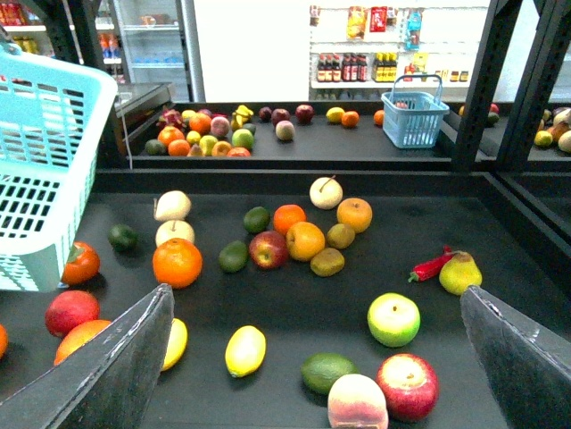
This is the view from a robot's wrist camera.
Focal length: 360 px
can see the shelf: Yes
lemon (x, y): (245,350)
camera-nearest of pixel (542,303) and pixel (557,142): Pixel (542,303)
